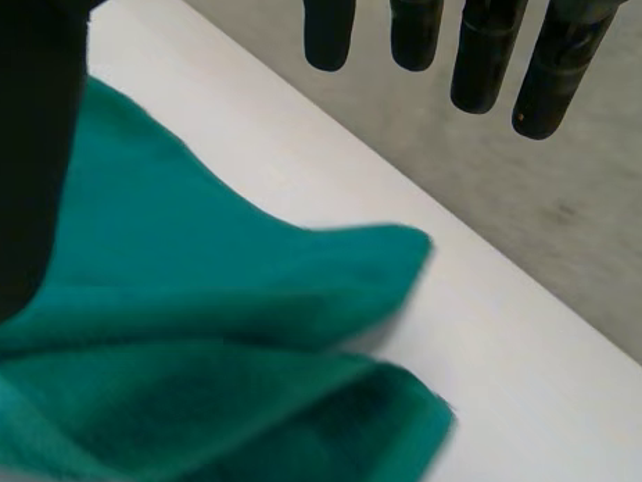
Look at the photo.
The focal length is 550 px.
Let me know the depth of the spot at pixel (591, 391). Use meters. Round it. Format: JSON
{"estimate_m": 0.45}
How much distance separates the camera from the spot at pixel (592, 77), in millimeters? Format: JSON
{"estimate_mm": 534}
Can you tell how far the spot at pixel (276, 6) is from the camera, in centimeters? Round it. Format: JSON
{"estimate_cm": 73}
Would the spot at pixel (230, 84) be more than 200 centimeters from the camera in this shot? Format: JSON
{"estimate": false}
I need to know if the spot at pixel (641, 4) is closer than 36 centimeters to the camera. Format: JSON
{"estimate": false}
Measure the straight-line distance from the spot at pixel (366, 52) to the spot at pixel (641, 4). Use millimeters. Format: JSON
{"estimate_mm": 285}
